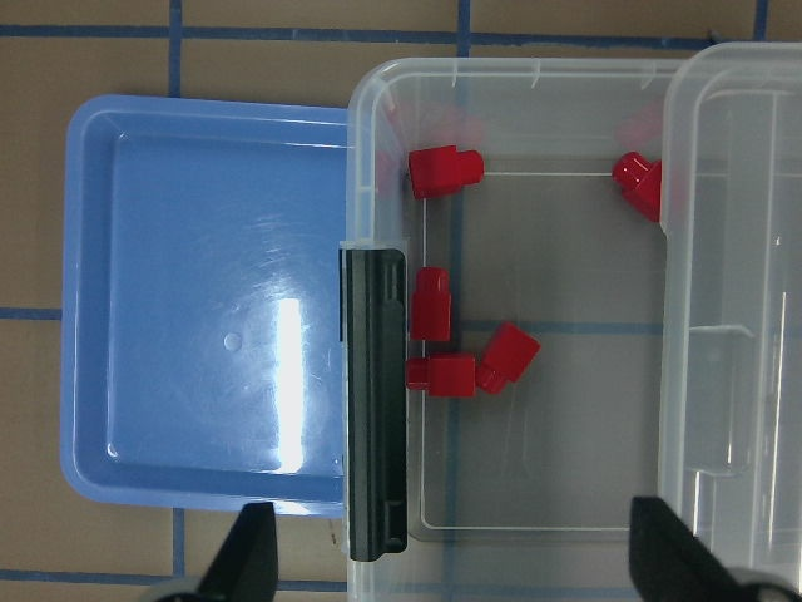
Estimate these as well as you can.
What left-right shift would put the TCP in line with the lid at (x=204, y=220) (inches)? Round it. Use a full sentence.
Measured left/right from the fingertips, the lid at (x=204, y=220) sits 7 inches to the left.
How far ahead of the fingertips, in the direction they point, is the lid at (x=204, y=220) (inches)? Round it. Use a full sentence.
In the pointing direction, the distance still to close between the jaws and the lid at (x=204, y=220) is 13 inches.
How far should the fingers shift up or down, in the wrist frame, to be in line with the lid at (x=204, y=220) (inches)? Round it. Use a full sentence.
Relative to where the jaws point in the wrist view, the lid at (x=204, y=220) is 4 inches up.
